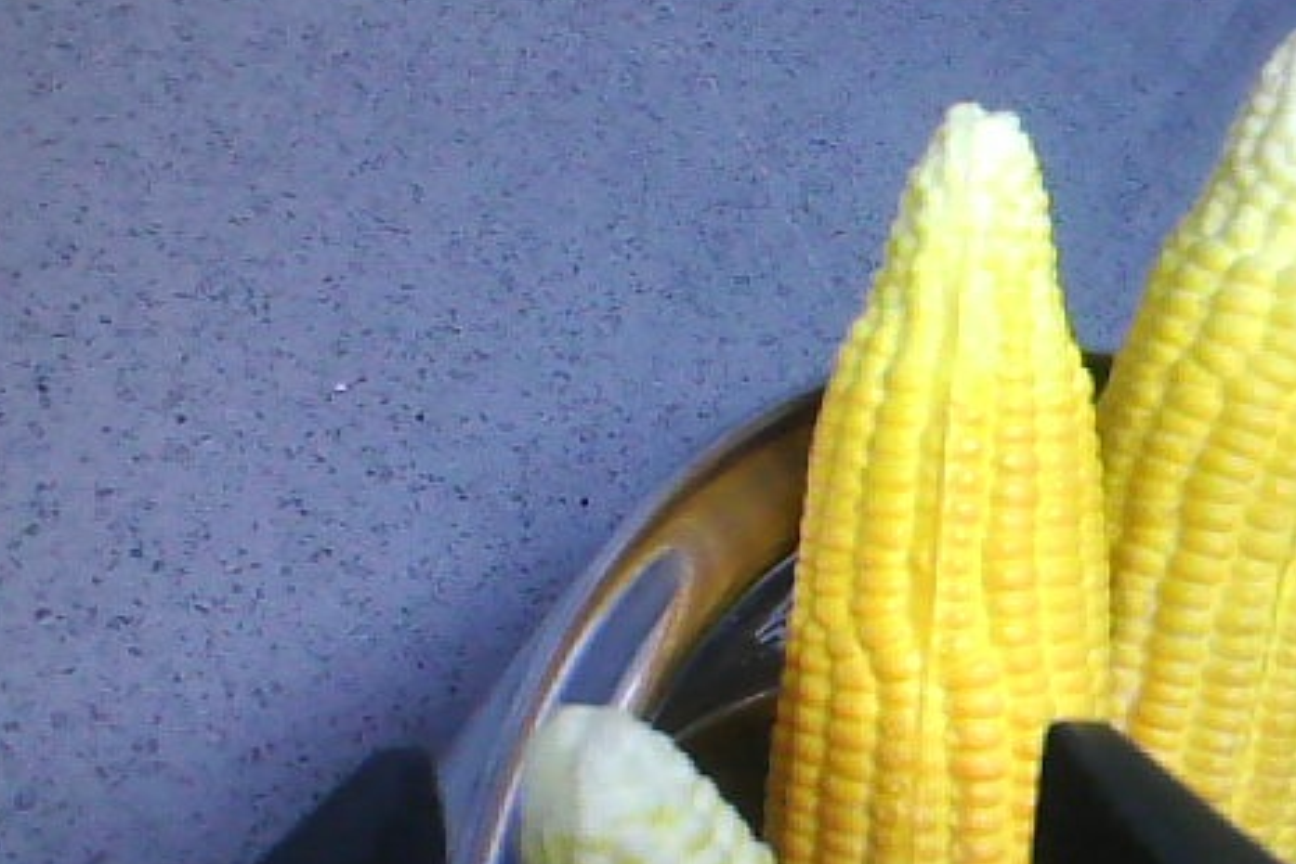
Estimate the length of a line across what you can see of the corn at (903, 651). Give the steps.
Actual size ≈ 4.6 cm
Endpoints: (786, 647), (1107, 659)
Size in pixels = √((1107 − 786)² + (659 − 647)²) = 321 px
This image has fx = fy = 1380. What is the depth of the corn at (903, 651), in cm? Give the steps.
Depth = focal length × actual size / size in pixels = 1380 × 4.6 / 321 = 19.8 cm
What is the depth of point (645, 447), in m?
0.38
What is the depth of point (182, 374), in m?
0.34
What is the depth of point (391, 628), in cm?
32.1
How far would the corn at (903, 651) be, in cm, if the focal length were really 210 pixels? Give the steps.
Depth = focal length × actual size / size in pixels = 210 × 4.6 / 321 = 3.0 cm
